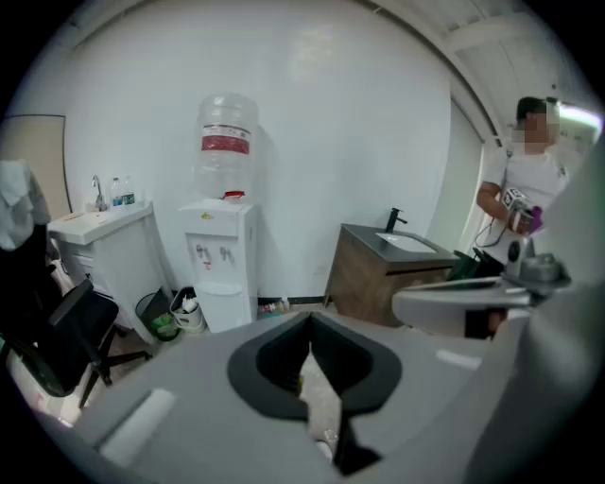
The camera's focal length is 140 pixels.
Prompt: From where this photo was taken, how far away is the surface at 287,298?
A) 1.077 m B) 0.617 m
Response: A) 1.077 m

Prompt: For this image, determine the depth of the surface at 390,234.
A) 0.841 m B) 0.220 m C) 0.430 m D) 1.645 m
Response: A) 0.841 m

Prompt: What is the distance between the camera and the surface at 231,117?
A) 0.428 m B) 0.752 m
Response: A) 0.428 m

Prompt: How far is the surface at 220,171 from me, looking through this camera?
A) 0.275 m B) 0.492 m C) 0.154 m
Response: B) 0.492 m

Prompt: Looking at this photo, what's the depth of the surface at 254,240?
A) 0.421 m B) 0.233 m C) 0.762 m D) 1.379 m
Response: C) 0.762 m

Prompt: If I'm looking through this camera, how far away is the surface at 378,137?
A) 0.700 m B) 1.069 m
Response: A) 0.700 m

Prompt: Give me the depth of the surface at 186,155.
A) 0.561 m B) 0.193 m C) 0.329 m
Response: A) 0.561 m

